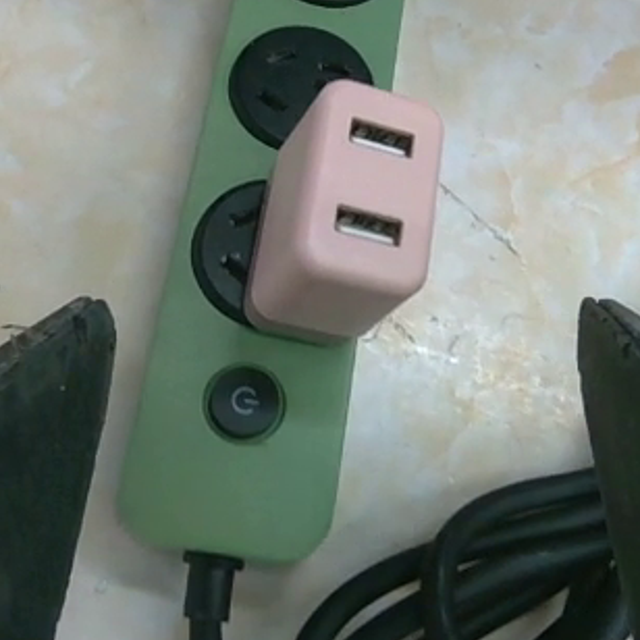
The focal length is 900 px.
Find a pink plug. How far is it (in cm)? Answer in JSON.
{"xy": [343, 242], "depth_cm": 15.9}
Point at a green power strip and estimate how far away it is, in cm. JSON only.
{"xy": [227, 491], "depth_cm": 18.6}
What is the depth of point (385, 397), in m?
0.23
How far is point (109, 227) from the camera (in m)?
0.23
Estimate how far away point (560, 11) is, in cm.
28.8
